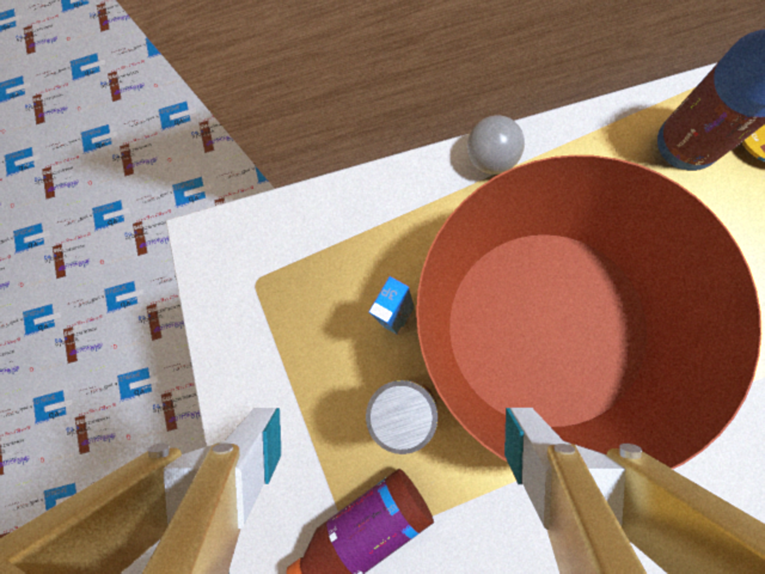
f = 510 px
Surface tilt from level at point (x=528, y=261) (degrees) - 0 degrees
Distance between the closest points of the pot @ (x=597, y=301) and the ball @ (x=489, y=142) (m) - 0.05 metres
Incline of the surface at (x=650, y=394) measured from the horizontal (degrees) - 74 degrees
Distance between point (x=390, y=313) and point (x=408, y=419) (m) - 0.08 metres
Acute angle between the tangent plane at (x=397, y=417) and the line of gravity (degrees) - 90 degrees
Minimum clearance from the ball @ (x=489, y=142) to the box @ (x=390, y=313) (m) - 0.15 metres
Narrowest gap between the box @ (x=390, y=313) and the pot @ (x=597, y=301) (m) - 0.01 metres
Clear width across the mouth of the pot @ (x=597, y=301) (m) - 0.24 metres
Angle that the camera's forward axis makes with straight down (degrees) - 12 degrees
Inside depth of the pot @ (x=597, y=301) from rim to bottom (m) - 0.13 metres
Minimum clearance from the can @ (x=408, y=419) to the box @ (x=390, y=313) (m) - 0.04 metres
